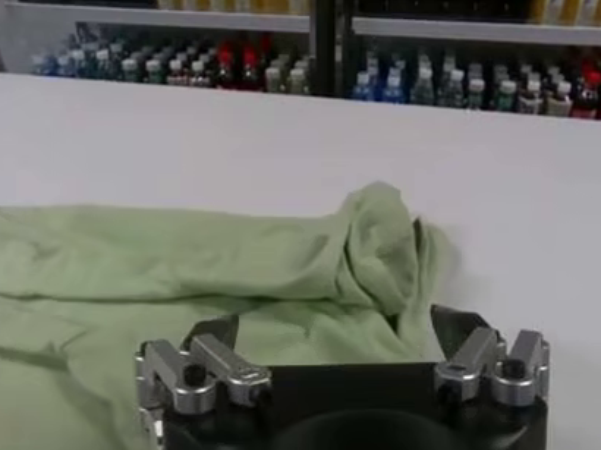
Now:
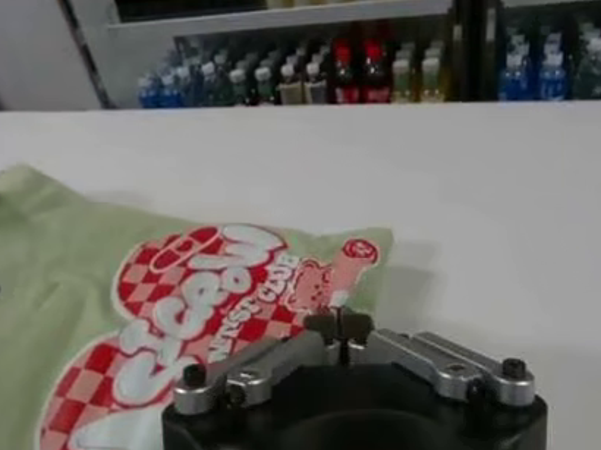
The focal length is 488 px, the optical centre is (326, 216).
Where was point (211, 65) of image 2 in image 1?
[106, 52]
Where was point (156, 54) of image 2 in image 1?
[55, 36]
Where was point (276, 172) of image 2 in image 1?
[100, 124]
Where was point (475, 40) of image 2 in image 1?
[331, 59]
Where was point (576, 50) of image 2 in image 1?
[412, 76]
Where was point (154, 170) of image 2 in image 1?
[12, 116]
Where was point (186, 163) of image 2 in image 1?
[38, 114]
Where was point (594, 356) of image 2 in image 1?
[231, 217]
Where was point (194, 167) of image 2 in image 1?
[42, 117]
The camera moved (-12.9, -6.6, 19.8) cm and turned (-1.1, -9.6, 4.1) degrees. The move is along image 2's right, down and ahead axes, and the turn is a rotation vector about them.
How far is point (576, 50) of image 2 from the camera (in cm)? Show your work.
In image 1: (412, 76)
Lens distortion: small
Without the rotation = (412, 76) rotated by (1.1, 9.6, -4.1) degrees = (489, 50)
Parallax in x = 489 - 576 = -87 px
Pixels from centre = 489 - 326 = 163 px
Depth = (focal length * move right - pixels from centre * move ahead) / parallax = (488 * (-12.9) - 163 * 19.8) / (-87) = (-6295.2 - 3227.4) / (-87) = -9522.6 / (-87) = 109.5 cm
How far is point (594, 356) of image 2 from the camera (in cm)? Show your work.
In image 1: (231, 217)
Lens distortion: small
Without the rotation = (231, 217) rotated by (1.1, 9.6, -4.1) degrees = (314, 211)
Parallax in x = 314 - 594 = -280 px
Pixels from centre = 314 - 326 = -12 px
Depth = (focal length * move right - pixels from centre * move ahead) / parallax = (488 * (-12.9) - (-12) * 19.8) / (-280) = (-6295.2 - (-237.6)) / (-280) = -6057.6 / (-280) = 21.6 cm
